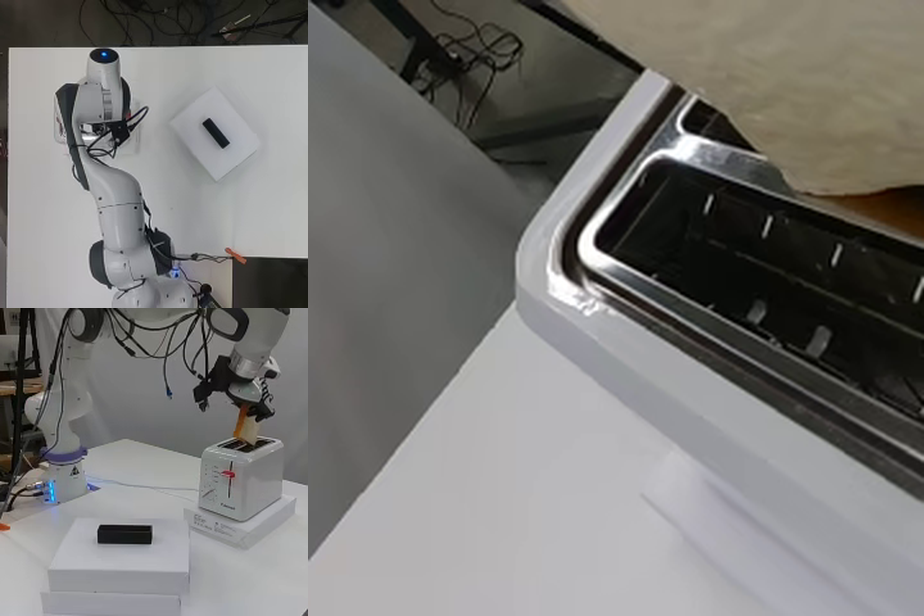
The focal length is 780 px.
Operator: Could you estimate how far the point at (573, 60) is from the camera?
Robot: 7.6 ft
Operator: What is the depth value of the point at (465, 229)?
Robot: 4.7 ft
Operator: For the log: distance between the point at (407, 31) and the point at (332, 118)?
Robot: 4.9 ft
